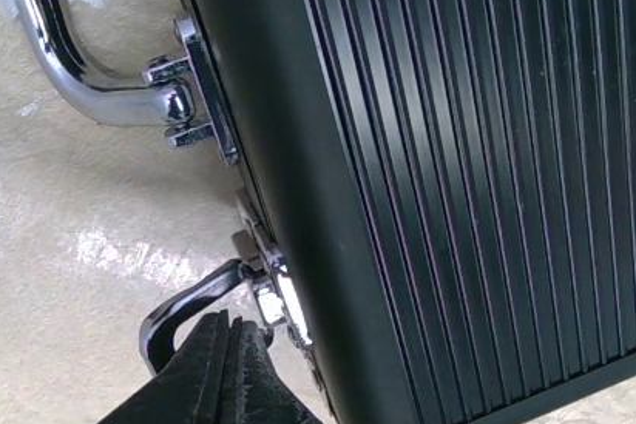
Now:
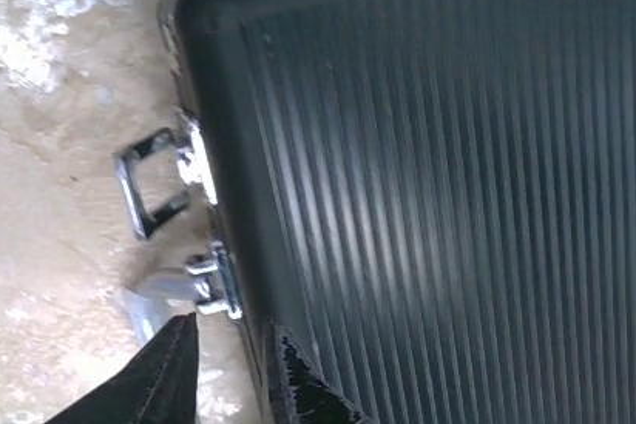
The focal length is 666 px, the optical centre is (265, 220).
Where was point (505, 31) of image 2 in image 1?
out of view
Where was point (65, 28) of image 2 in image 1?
out of view
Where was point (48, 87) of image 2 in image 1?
out of view
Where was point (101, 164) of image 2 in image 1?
out of view
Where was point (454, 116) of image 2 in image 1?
out of view
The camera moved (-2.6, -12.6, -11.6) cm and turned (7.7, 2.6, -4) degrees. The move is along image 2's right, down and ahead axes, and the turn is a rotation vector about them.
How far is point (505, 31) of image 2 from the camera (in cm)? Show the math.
In image 1: out of view, so can't triangulate
Depth by eye ≈ 19.1 cm
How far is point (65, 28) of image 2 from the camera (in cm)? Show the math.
In image 1: out of view, so can't triangulate
Depth by eye ≈ 22.1 cm
